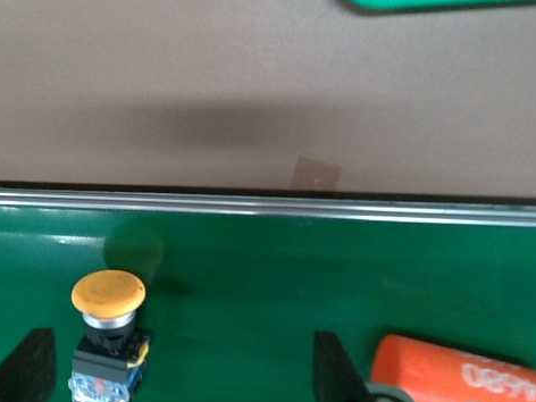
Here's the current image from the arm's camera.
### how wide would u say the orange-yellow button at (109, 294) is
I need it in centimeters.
approximately 4 centimeters

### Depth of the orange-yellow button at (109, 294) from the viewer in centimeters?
approximately 24 centimeters

